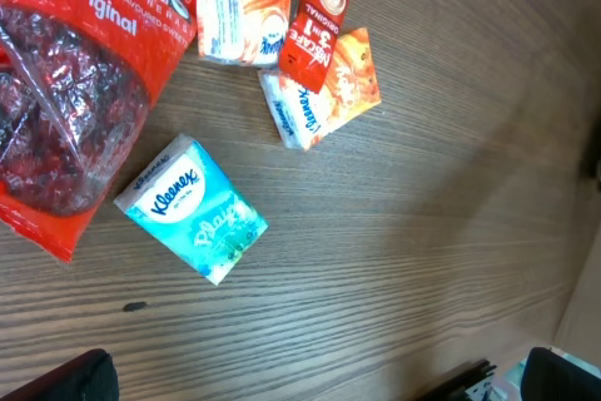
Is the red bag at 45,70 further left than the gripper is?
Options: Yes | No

Yes

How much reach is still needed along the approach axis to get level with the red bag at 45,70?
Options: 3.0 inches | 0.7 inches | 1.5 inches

3.0 inches

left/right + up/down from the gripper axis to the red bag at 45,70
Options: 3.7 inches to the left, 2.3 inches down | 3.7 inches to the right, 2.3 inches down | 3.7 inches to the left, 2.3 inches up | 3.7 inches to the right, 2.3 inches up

3.7 inches to the left, 2.3 inches up

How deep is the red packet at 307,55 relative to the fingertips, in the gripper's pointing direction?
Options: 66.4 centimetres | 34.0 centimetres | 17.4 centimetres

17.4 centimetres

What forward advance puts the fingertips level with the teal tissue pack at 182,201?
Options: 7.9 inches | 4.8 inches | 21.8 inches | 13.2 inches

4.8 inches

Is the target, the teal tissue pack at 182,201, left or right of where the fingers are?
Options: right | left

left

